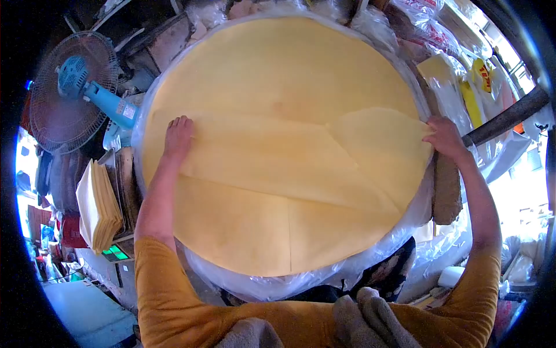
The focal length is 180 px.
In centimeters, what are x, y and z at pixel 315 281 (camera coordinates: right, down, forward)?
(6.8, 27.6, 38.0)

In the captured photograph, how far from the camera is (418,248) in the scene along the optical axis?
615mm

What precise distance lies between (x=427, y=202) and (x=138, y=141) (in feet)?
2.853

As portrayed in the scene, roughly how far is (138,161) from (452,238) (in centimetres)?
140.3

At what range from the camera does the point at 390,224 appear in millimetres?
390

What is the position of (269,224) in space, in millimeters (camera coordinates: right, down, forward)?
(-45, 121, 393)

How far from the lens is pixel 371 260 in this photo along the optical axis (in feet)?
1.281

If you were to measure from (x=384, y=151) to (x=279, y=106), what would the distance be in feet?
0.983

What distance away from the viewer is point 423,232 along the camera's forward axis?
53.5 cm

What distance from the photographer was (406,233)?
0.380 m

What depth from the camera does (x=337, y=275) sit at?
1.790ft

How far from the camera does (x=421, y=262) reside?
628mm

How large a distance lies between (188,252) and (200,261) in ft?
0.134

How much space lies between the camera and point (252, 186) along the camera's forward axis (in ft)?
1.348

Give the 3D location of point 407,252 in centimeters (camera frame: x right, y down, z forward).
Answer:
(35.1, 24.3, 40.2)

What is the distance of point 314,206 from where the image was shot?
402mm

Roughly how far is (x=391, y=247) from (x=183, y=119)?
2.069 ft

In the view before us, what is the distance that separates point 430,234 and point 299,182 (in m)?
0.620
